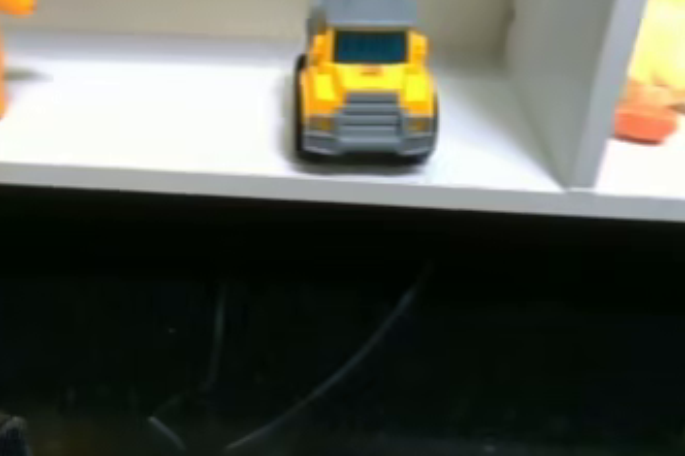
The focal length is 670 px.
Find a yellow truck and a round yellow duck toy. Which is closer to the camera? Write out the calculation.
Yellow truck: at (364, 85), depth ≈ 26.9 cm
Round yellow duck toy: at (681, 48), depth ≈ 33.1 cm
Comparison: 26.9 < 33.1
Closer to the camera: yellow truck
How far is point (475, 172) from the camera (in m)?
0.302
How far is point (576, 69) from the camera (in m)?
0.290
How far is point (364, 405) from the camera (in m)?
0.309
